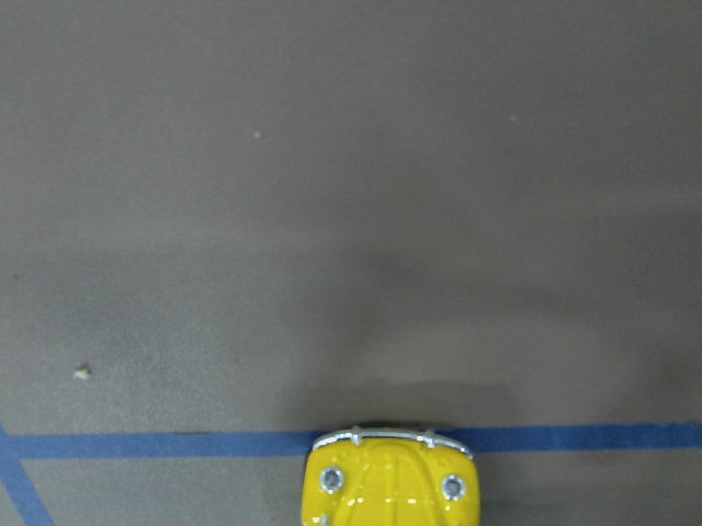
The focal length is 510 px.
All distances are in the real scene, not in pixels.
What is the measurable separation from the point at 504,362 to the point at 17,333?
131 mm

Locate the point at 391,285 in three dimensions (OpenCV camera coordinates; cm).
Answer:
(1.0, 0.5, 12.7)

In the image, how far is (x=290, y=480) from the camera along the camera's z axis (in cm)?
15.8

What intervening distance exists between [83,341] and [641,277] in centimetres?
14.4

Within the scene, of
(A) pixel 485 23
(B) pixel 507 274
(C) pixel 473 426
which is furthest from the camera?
(C) pixel 473 426

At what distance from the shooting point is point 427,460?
5.30 inches

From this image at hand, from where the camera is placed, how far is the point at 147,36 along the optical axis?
0.338ft

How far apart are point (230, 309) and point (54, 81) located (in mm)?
64

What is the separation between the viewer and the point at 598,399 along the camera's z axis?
140mm

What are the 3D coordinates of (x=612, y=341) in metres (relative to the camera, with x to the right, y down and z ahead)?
(0.068, 0.020, 0.131)

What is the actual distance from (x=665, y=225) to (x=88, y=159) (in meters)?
0.13

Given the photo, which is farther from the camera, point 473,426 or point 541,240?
point 473,426

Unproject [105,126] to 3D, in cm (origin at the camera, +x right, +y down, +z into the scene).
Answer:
(-5.4, -3.0, 11.1)

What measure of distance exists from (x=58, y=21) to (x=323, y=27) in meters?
0.05

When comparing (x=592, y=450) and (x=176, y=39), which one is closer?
(x=176, y=39)

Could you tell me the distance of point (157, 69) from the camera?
106mm

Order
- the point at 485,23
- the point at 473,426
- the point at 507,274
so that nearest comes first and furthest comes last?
the point at 485,23 → the point at 507,274 → the point at 473,426

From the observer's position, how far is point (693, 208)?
0.377 ft

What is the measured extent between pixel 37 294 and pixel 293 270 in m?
0.07

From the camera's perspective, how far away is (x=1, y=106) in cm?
11.0

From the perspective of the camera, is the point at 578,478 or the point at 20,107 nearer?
the point at 20,107

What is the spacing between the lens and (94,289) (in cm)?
13.0

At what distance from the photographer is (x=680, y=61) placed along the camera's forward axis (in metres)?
0.10
